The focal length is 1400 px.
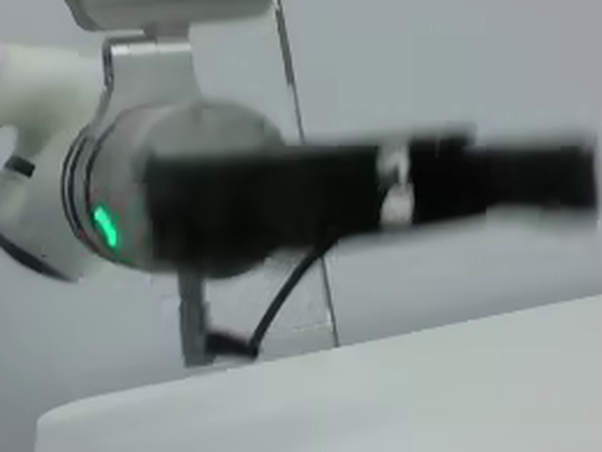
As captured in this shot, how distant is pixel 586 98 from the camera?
88.5 cm

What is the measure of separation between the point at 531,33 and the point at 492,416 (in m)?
0.286

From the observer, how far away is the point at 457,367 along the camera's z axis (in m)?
0.775

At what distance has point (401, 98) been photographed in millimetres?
860

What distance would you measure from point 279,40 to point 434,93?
0.103 metres

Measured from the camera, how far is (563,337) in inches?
31.54

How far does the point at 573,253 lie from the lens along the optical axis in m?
0.899

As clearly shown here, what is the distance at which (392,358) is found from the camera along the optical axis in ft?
2.662

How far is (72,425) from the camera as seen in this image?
0.772m

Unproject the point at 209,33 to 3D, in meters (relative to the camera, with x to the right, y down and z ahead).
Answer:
(-0.054, -0.114, 0.828)

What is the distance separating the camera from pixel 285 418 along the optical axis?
28.73 inches

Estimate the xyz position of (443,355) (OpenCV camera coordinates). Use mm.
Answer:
(81, 74, 801)

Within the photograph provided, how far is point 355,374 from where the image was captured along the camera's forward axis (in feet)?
2.592

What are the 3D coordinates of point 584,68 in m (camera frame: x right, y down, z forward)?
(0.177, -0.099, 0.881)
